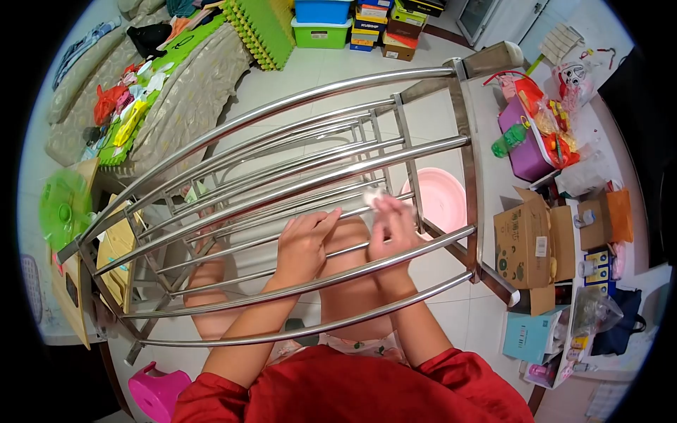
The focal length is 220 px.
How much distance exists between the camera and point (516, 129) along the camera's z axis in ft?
2.931

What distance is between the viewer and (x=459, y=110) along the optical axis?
6.16 inches

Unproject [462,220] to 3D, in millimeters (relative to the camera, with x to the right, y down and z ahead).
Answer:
(511, 40, 879)

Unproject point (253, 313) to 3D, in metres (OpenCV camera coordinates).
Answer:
(-0.131, 0.140, 0.254)

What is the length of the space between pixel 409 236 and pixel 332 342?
0.267 m

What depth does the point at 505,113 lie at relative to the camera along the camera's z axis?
1160mm

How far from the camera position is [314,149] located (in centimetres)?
96.1

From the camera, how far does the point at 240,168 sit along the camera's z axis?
97.4 cm

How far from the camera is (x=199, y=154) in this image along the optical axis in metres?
0.771

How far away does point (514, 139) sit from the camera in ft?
3.058

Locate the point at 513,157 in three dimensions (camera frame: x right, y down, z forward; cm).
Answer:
(106.4, -35.3, 107.3)

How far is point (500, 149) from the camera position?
3.645 ft

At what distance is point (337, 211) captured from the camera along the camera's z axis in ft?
1.101
